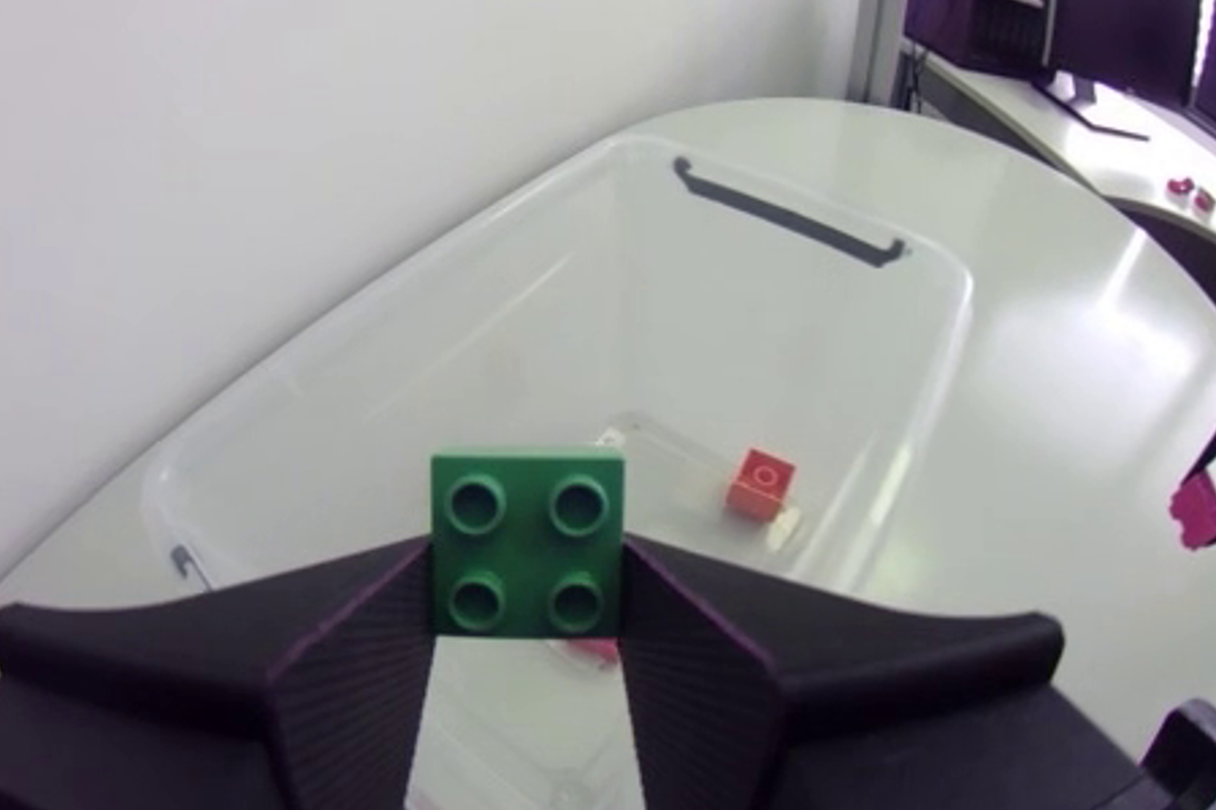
**Question:** How broad is the green duplo brick?
**Answer:** 32mm

**Question:** Give the depth of the green duplo brick relative to the camera.
**Answer:** 100mm

